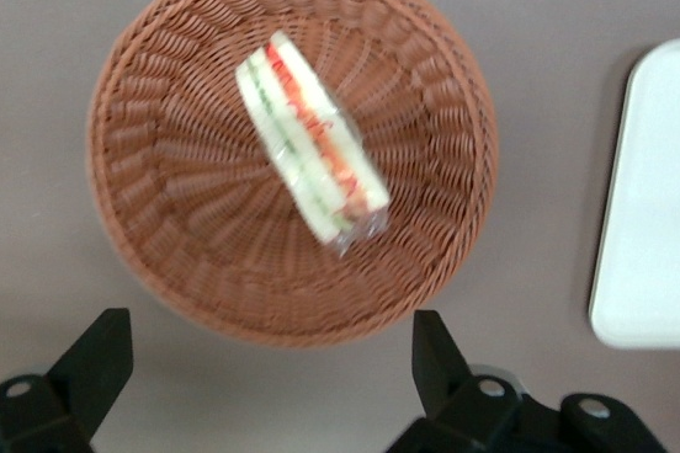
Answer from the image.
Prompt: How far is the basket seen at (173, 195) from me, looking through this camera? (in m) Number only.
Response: 0.394

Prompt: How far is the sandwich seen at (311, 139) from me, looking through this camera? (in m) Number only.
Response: 0.291

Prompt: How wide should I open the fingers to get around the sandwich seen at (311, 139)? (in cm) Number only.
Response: 5.4

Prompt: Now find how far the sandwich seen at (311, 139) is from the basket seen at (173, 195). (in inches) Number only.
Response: 6.2

